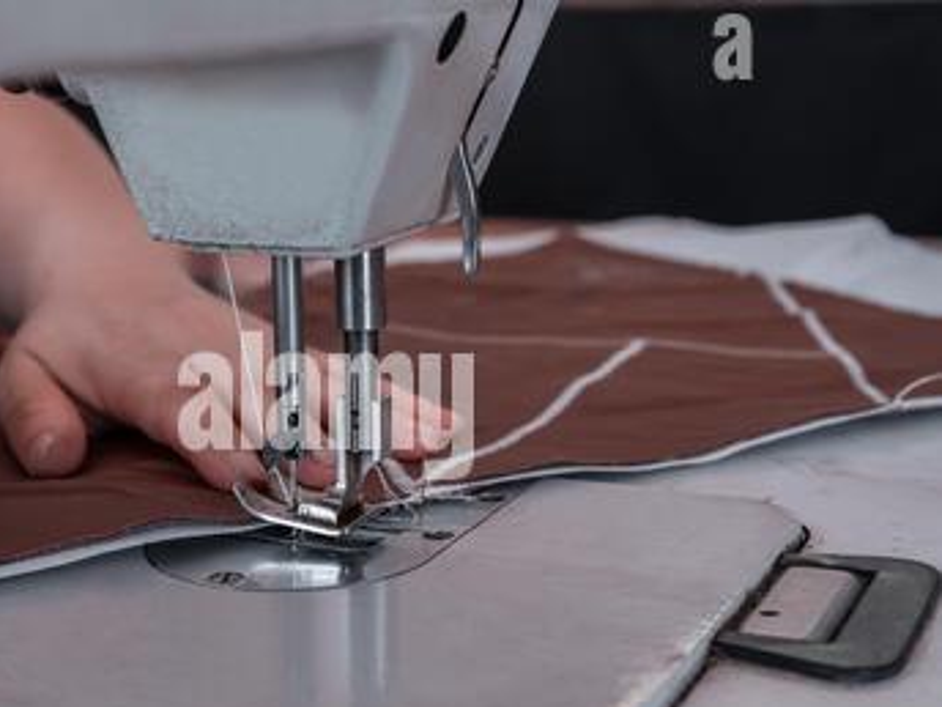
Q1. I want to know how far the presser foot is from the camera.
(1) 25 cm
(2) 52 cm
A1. (2) 52 cm

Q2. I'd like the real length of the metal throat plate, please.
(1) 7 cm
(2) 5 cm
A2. (1) 7 cm

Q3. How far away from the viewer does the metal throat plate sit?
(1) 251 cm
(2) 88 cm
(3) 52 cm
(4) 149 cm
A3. (3) 52 cm

